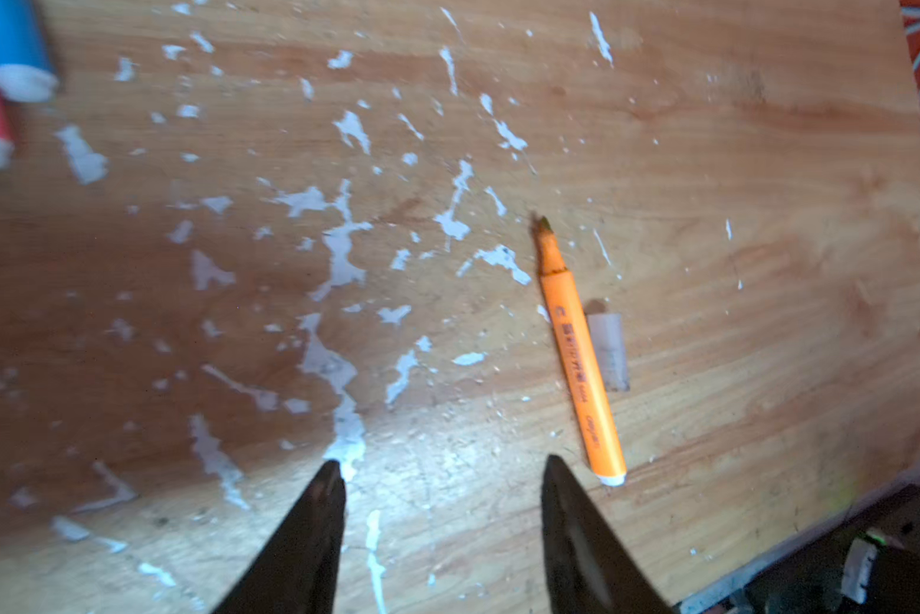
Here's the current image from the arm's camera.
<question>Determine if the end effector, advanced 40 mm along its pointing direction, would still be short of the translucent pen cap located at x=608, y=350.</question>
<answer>yep</answer>
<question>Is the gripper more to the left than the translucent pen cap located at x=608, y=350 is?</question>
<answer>yep</answer>
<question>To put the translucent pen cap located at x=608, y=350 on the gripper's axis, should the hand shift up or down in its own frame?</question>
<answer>down</answer>
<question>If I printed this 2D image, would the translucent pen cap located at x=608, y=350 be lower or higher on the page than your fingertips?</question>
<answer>higher</answer>
